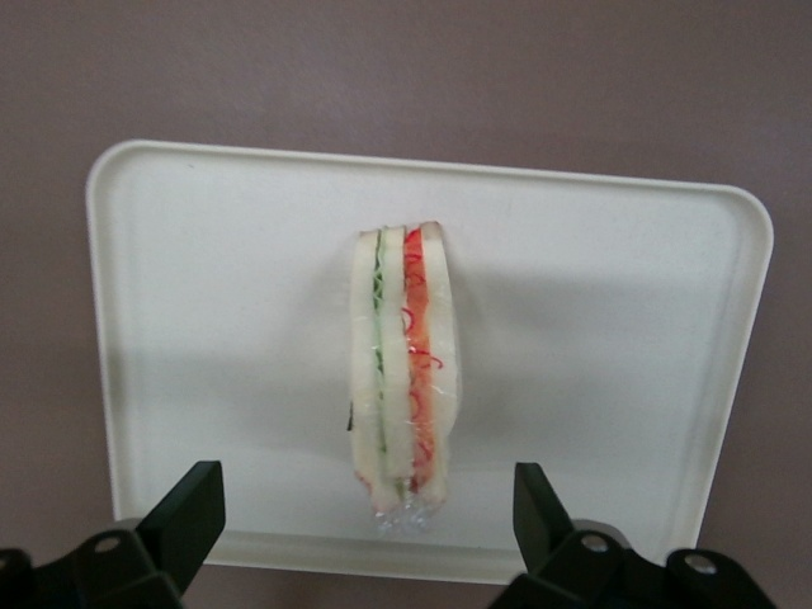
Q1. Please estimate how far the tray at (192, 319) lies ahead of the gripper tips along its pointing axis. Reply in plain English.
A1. Ignoring sideways offset, the tray at (192, 319) is ahead of the fingertips along the gripper's axis by 138mm.

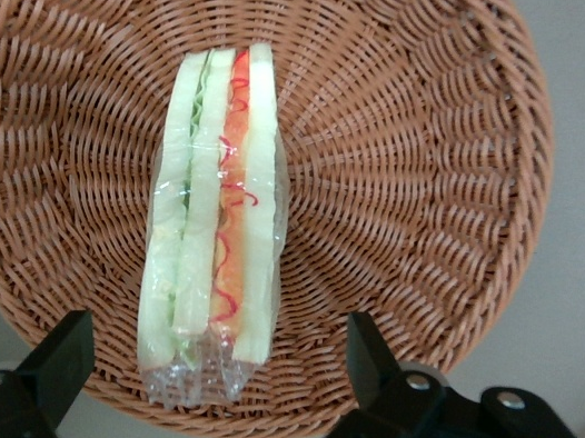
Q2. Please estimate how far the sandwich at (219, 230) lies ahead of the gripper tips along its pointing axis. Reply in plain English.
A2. Ignoring sideways offset, the sandwich at (219, 230) is ahead of the fingertips along the gripper's axis by 8mm.

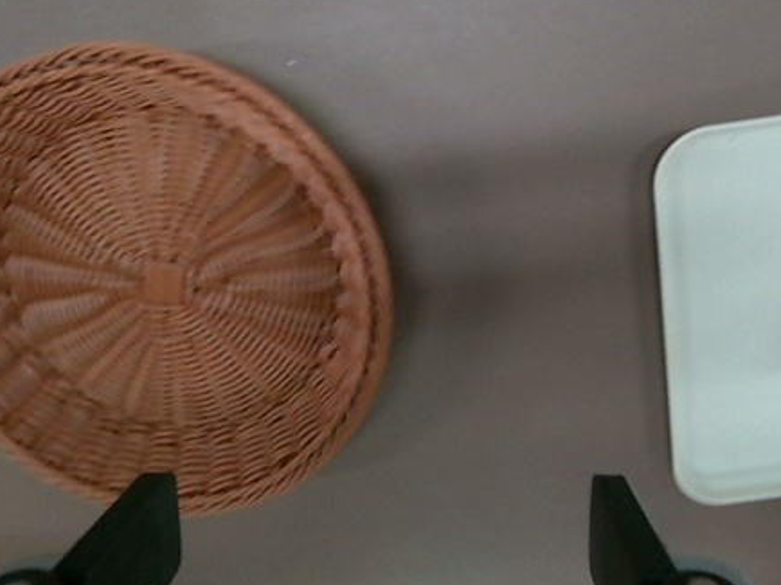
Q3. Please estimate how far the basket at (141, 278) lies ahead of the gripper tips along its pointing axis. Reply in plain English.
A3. Ignoring sideways offset, the basket at (141, 278) is ahead of the fingertips along the gripper's axis by 288mm.

